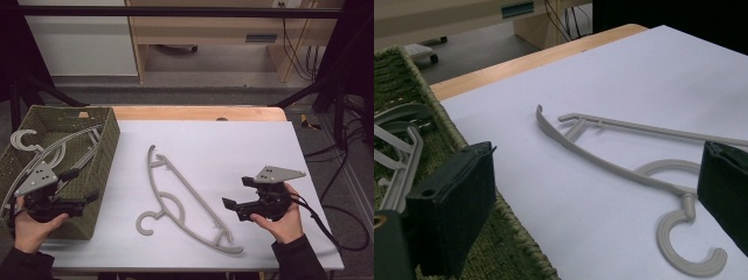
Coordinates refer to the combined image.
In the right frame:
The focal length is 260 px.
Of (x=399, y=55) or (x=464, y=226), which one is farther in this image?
(x=399, y=55)

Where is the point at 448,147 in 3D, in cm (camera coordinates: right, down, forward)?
(-14.1, 1.0, 32.5)

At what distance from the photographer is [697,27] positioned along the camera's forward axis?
3.391 feet

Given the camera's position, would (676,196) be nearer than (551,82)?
Yes

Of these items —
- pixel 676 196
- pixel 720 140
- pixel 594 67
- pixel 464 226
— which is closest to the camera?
pixel 464 226

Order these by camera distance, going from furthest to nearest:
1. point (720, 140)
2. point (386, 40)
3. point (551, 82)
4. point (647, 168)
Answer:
1. point (386, 40)
2. point (551, 82)
3. point (720, 140)
4. point (647, 168)

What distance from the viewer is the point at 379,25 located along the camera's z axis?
1.139 metres

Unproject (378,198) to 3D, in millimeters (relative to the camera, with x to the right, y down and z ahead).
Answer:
(-191, 62, 273)

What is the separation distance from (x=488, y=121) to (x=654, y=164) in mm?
236

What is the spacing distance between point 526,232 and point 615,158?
21.6 cm

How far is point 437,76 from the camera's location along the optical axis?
159.5cm

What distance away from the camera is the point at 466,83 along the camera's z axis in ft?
1.586

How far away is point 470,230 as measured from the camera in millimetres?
79

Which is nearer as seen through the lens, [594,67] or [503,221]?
[503,221]

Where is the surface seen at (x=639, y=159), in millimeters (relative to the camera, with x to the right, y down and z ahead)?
(100, 25, 323)

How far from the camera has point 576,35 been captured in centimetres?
191.1

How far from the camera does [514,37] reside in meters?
2.049

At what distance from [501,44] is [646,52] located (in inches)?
63.74

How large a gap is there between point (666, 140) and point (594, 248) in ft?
0.615

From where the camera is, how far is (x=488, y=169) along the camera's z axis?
90 millimetres

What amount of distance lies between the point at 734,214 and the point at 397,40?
1483 mm

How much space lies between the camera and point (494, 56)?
1.801m

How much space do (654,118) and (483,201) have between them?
34.7 centimetres
